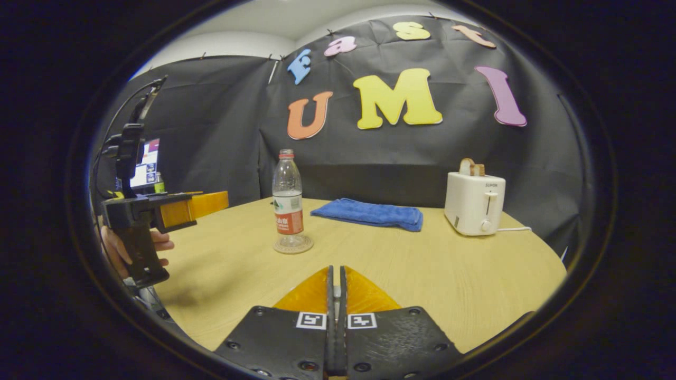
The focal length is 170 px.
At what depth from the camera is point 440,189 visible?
54.3 centimetres

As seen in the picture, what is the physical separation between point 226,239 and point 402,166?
2.114 ft

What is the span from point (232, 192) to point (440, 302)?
1.18 metres

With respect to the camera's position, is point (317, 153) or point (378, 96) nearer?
point (378, 96)

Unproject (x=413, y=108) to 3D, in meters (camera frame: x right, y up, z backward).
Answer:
(0.286, 0.380, -0.531)

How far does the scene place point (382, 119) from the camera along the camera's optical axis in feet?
2.03

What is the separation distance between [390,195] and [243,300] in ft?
2.04

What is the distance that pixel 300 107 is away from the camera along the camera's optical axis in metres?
0.86

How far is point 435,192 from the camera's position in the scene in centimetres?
55.8

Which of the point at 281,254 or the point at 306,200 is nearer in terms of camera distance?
the point at 281,254

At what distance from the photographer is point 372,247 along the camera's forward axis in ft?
1.12

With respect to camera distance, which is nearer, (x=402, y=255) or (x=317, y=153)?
(x=402, y=255)

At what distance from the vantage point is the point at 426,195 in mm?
578

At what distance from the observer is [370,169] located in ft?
2.21

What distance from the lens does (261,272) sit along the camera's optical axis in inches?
9.48

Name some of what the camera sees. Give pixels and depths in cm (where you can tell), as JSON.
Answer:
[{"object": "blue towel", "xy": [369, 214], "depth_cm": 51.4}, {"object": "round coaster", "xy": [292, 245], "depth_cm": 34.1}, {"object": "wooden table", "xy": [423, 264], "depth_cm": 25.5}, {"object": "clear water bottle", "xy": [288, 202]}, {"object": "white toaster", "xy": [475, 204], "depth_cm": 30.2}, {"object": "teapot lid", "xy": [334, 291]}]

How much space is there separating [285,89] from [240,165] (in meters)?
0.69

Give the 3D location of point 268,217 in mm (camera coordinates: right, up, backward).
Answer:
(-257, -92, -555)
